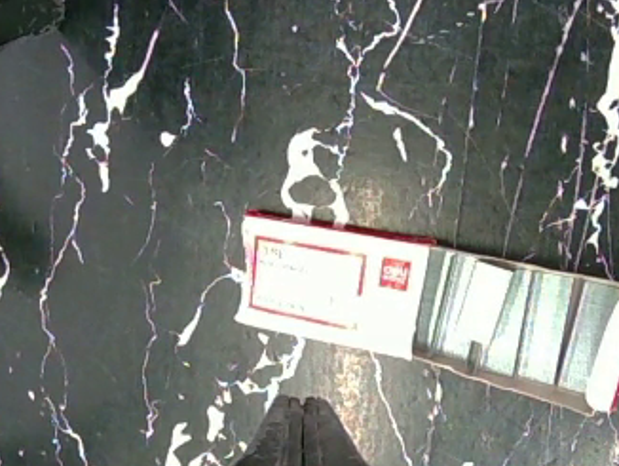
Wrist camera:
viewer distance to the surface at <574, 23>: 23 cm
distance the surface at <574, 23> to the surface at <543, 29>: 1 cm
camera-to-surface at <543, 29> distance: 23 cm
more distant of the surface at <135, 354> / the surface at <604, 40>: the surface at <135, 354>
